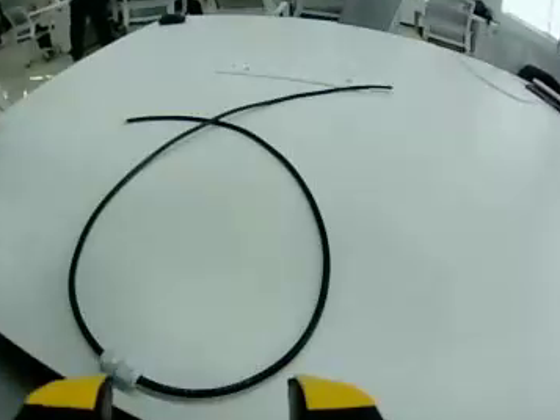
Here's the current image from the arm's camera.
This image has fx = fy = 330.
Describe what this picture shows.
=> A black cable crosses over itself to form a loop with a small pale fitting on it, in front of two yellow-and-black gripper fingers, with office chairs farther back.
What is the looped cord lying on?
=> A white table
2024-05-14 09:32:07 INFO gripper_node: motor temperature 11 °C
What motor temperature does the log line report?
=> The log line reports a motor temperature of 11 °C.
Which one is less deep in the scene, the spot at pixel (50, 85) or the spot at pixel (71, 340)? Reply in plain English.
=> Pretty sure it's the spot at pixel (71, 340).
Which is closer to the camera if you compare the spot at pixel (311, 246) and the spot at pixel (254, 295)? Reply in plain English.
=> Pretty sure it's the spot at pixel (254, 295).
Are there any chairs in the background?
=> Yes, there are chairs in the background.
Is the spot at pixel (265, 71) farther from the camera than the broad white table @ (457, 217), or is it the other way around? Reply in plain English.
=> The farther one is the spot at pixel (265, 71).
